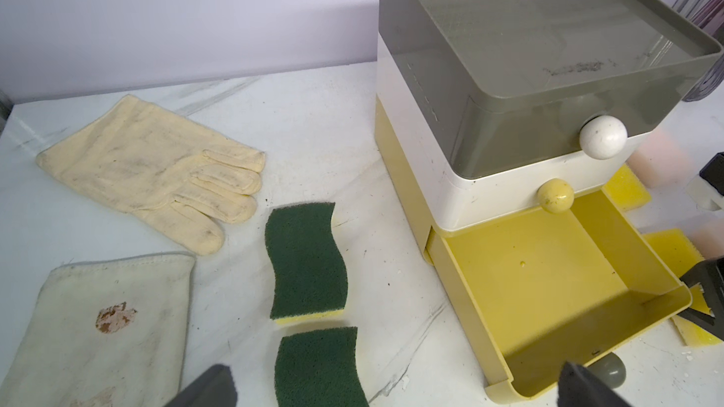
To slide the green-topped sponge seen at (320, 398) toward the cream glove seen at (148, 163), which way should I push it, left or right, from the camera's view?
Left.
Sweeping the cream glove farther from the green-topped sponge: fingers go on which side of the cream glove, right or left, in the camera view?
Right.
